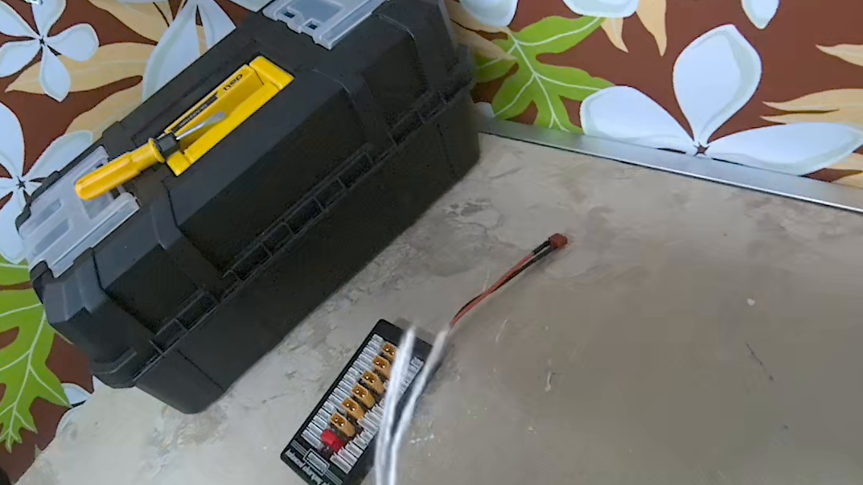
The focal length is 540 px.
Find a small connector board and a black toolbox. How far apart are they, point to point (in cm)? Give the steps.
Small connector board: pixel (327, 453), depth ≈ 43.5 cm
Black toolbox: pixel (177, 272), depth ≈ 42.5 cm
Gap in the image plane ≈ 17.9 cm
Depth gap = 43.5 - 42.5 = 1.0 cm
Straight-line distance = √(gap in the image plane² + depth gap²) = √(17.9² + 1.0²) = 17.9 cm
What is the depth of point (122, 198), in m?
0.428
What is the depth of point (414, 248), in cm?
54.2
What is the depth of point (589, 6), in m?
0.464
